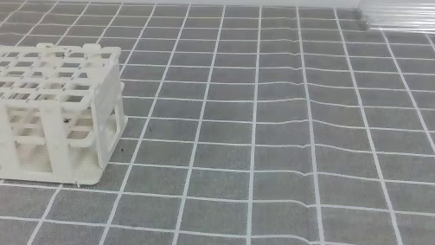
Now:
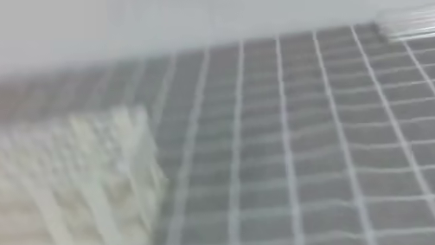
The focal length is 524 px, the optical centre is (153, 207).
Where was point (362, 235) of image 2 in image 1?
[312, 205]
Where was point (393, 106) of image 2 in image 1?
[362, 92]
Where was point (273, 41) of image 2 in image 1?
[256, 9]
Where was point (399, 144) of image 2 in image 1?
[362, 127]
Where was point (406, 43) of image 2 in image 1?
[385, 34]
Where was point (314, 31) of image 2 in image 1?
[297, 8]
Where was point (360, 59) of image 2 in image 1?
[338, 42]
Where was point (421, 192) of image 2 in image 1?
[376, 175]
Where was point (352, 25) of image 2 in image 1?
[335, 9]
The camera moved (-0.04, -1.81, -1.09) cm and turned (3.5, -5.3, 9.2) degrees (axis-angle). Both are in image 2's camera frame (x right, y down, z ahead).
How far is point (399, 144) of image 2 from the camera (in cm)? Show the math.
In image 1: (362, 127)
Lens distortion: small
Without the rotation = (362, 127) rotated by (-3.5, 5.3, -9.2) degrees = (404, 120)
Shift in y = 120 - 144 = -24 px
Pixels from centre = 120 - 207 = -87 px
Depth = (focal length × move down - pixels from centre × move ahead) / shift = (524 × (-1.81) - (-87) × (-1.09)) / (-24) = (-948.44 - 94.83) / (-24) = -1043.27 / (-24) = 43.5 cm
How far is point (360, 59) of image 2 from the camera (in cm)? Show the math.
In image 1: (338, 42)
Lens distortion: small
Without the rotation = (338, 42) rotated by (-3.5, 5.3, -9.2) degrees = (363, 40)
Shift in y = 40 - 59 = -19 px
Pixels from centre = 40 - 207 = -167 px
Depth = (focal length × move down - pixels from centre × move ahead) / shift = (524 × (-1.81) - (-167) × (-1.09)) / (-19) = (-948.44 - 182.03) / (-19) = -1130.47 / (-19) = 59.5 cm
